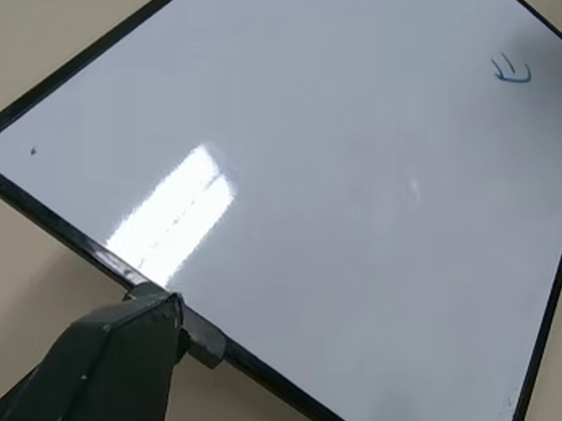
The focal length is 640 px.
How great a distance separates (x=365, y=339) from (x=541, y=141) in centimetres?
16.4

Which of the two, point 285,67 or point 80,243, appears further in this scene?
point 285,67

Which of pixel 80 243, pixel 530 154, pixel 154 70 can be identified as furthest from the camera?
pixel 530 154

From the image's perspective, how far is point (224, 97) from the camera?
25.9cm

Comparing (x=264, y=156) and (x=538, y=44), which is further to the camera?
(x=538, y=44)

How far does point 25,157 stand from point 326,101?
4.91 inches

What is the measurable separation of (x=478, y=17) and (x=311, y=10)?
0.114 m

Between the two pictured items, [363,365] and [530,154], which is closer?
[363,365]

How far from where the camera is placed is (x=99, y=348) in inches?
2.90

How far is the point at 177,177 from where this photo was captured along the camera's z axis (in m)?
0.232

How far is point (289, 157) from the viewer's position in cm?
25.6

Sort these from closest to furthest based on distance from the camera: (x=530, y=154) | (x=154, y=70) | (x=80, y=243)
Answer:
(x=80, y=243) → (x=154, y=70) → (x=530, y=154)

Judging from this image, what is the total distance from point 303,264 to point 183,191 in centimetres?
5.0

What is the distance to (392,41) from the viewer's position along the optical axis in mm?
319

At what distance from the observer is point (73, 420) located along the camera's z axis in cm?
6.5

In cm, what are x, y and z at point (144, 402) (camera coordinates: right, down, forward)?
(-1.8, 2.5, 8.4)

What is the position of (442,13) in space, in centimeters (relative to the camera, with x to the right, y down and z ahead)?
(8.8, -10.7, 34.8)

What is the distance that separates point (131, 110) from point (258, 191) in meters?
0.053

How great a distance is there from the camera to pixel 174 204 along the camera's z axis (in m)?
0.227

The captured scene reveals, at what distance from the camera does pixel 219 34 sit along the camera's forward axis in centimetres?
27.4

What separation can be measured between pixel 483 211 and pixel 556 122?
0.093 m

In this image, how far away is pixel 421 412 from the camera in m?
0.218

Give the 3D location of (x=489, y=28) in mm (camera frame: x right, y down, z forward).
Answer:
(118, -103, 359)
